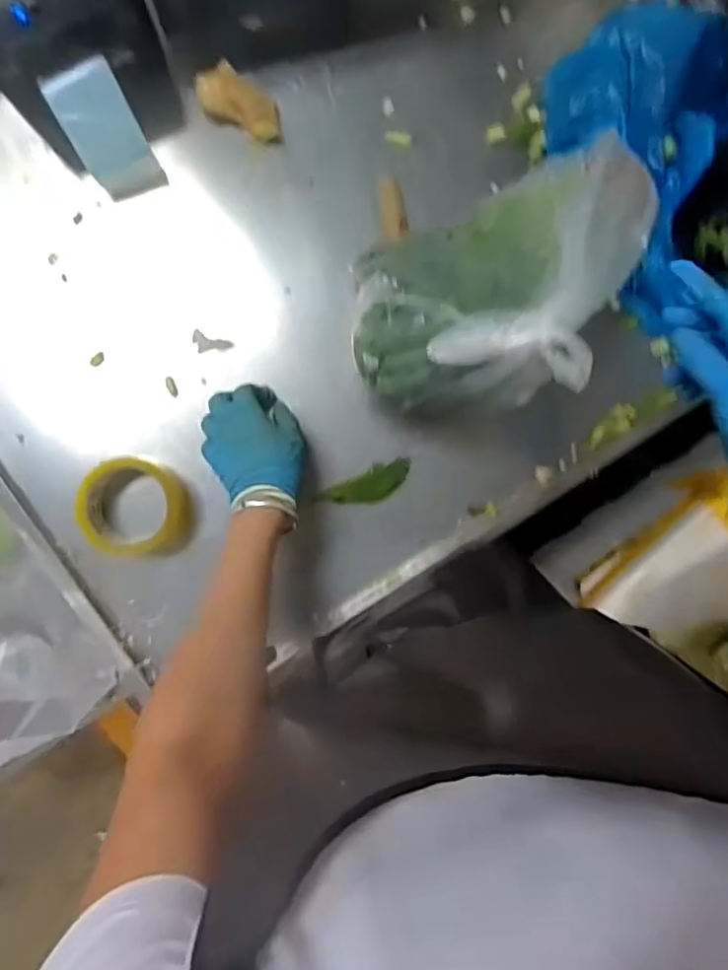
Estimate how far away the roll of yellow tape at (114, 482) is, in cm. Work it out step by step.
Edge pixels: (74, 507), (193, 507)
Physical span ≈ 12.2 cm
Span in the image = 193 - 74 = 119 px
Focal length ≈ 610 px
Depth = focal length * physical span / span in the image = 610 * 12.2 / 119 = 62.5 cm
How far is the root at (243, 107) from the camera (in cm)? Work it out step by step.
Edge pixels: (196, 77), (282, 137)
Physical span ≈ 10.6 cm
Span in the image = sqrt((282 - 196)^2 + (137 - 77)^2) = 105 px
Depth = focal length * physical span / span in the image = 610 * 10.6 / 105 = 61.6 cm
